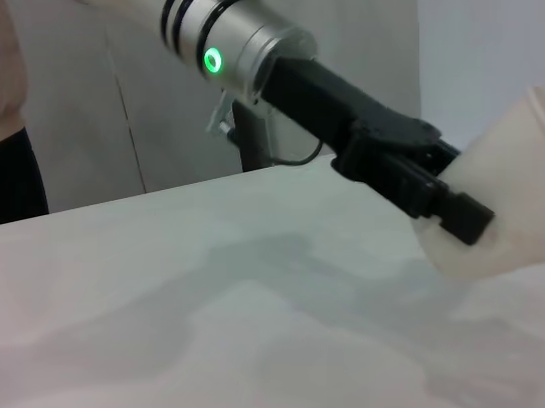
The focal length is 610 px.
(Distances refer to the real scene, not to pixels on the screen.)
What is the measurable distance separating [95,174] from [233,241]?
4.299 ft

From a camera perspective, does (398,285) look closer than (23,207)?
Yes

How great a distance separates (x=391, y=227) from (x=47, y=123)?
1394mm

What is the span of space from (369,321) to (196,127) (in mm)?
1495

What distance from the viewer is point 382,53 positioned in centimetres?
121.6

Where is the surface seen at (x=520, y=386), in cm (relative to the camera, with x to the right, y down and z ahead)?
(14.9, 11.0, 36.4)

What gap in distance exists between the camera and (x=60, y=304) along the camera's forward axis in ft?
1.725

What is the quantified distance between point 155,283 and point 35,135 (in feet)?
4.432

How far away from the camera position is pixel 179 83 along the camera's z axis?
1820 mm

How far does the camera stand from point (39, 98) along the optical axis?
1718 millimetres

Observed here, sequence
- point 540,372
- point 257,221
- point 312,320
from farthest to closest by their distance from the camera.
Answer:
point 257,221 → point 312,320 → point 540,372

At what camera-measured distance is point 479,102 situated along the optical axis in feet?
2.309

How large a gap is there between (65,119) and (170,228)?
1.229m

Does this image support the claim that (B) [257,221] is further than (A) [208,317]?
Yes

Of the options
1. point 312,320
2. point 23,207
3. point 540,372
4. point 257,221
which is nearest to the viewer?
point 540,372

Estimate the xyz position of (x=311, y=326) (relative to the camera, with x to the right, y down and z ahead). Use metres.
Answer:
(0.029, 0.090, 0.449)

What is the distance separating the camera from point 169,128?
1.844 m

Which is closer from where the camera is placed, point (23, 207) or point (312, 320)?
point (312, 320)

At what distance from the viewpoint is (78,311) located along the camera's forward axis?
1.682ft

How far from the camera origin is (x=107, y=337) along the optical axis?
470 millimetres

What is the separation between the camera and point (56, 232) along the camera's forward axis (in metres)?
0.676

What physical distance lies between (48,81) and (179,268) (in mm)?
1325

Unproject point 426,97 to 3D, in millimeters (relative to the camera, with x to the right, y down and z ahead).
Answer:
(204, -140, 798)
